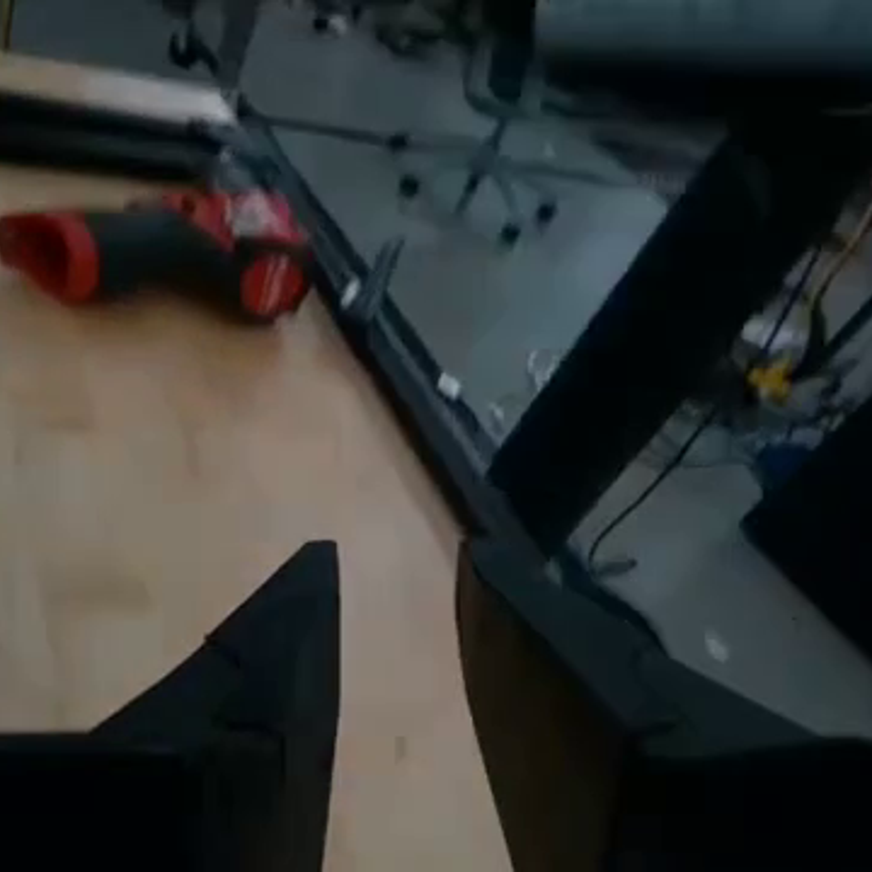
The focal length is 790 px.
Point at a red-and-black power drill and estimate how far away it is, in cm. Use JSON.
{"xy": [211, 241], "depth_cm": 45.0}
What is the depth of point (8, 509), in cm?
32.8
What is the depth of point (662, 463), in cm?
203.8
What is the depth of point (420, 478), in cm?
43.8
